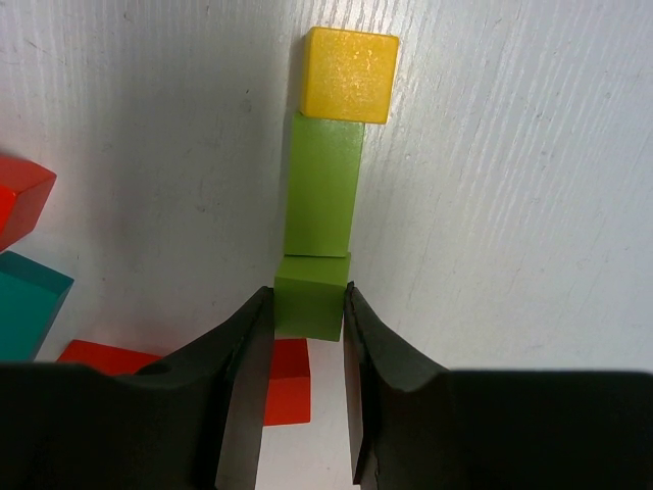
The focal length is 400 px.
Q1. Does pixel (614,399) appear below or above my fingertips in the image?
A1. below

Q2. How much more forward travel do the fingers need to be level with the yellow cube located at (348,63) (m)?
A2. 0.032 m

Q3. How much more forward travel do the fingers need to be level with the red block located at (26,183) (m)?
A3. 0.013 m

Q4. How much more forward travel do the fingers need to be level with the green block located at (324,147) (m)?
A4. 0.028 m

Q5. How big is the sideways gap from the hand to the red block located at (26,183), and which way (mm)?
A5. left by 89 mm

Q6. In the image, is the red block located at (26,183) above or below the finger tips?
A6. above

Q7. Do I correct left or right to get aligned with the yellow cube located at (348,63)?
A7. right

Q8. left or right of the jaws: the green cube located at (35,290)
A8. left

